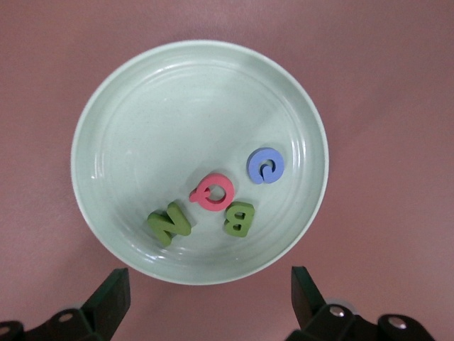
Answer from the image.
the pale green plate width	19.5 cm
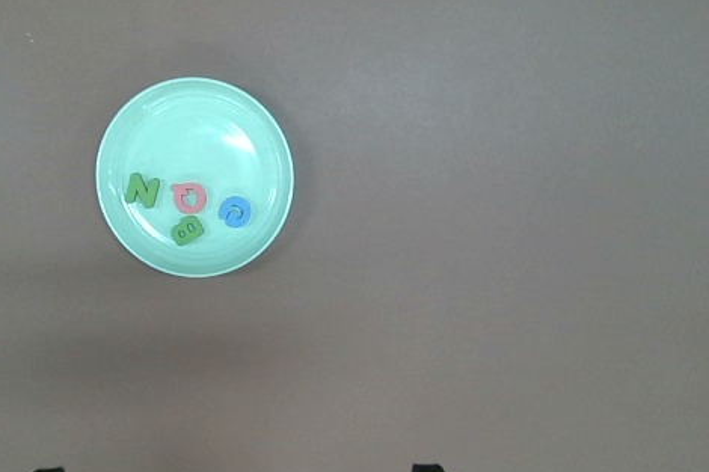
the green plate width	19.9 cm
